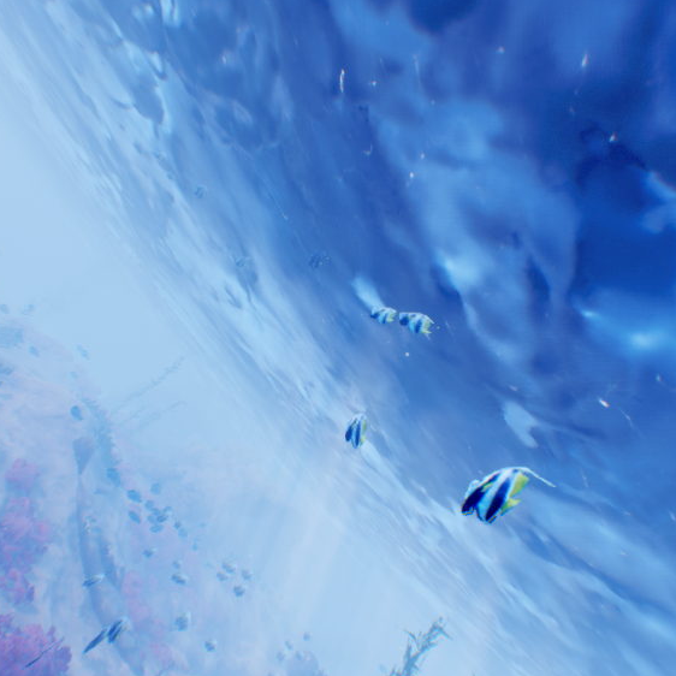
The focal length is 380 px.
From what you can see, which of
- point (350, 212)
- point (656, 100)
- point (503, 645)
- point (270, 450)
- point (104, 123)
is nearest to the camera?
point (656, 100)

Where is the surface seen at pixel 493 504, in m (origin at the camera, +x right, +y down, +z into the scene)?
(0.83, 0.89, 2.03)

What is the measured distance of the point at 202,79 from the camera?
11.3 metres

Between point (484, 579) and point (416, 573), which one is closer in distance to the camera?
point (484, 579)

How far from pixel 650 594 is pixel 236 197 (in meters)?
17.8

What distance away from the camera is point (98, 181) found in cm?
2913

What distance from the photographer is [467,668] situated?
4486 centimetres

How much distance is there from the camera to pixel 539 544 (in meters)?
13.4

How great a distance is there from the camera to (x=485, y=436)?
11.7m

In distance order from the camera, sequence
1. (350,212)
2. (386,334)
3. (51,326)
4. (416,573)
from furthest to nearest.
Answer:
1. (51,326)
2. (416,573)
3. (386,334)
4. (350,212)

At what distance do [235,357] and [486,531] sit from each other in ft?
75.5

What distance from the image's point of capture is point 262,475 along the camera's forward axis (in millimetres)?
38970

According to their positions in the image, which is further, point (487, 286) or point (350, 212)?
point (350, 212)

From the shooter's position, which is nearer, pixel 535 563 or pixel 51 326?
pixel 535 563

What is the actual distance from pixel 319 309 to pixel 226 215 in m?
5.54

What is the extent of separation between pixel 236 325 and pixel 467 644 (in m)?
36.4

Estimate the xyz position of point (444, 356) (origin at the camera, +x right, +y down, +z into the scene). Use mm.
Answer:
(2968, 544, 10811)

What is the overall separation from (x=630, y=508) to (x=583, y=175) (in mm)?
7951

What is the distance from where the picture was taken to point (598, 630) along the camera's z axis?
14.1 meters

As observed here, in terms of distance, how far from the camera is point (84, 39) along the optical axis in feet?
50.6

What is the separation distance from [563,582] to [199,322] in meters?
31.0

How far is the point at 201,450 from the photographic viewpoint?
118 ft

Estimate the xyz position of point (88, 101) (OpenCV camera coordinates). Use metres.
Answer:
(-12.60, -11.86, 19.67)
